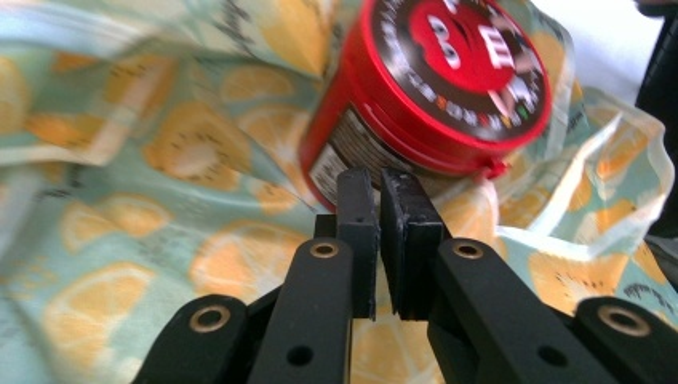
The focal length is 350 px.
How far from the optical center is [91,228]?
12.2 cm

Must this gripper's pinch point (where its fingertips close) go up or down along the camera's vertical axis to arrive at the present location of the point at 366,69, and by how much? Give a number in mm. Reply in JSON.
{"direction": "up", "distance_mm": 38}

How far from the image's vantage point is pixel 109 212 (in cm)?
12.6

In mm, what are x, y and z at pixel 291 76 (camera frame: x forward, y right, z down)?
(159, -21, -53)

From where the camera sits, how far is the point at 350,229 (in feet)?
0.250

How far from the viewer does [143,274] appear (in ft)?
0.396

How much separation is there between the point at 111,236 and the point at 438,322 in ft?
0.375

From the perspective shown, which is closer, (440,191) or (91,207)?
(440,191)

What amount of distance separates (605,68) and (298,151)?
0.266 meters

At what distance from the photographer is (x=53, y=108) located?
124mm

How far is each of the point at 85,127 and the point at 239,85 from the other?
60 mm

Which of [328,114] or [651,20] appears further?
[651,20]

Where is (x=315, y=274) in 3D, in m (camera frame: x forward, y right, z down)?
(0.064, -0.004, 0.015)

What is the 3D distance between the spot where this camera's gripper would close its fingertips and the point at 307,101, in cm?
7.4

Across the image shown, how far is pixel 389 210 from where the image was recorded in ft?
0.280

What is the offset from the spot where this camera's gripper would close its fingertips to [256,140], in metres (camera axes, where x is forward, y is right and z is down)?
(0.032, -0.044, -0.028)

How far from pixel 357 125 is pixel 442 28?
0.117 ft

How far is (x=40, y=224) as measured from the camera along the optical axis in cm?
11.7

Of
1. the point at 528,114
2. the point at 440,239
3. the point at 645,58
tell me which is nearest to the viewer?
the point at 440,239

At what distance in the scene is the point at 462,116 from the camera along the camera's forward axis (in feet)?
0.289

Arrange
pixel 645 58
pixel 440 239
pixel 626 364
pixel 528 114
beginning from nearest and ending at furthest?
1. pixel 626 364
2. pixel 440 239
3. pixel 528 114
4. pixel 645 58

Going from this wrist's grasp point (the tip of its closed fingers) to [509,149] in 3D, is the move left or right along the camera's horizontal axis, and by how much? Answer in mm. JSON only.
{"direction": "right", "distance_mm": 35}

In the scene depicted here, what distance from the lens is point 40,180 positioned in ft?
0.393

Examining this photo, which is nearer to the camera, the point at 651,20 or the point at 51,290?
the point at 51,290

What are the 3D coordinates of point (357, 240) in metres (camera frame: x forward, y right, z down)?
(0.077, 0.004, 0.011)

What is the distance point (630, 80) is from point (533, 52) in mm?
236
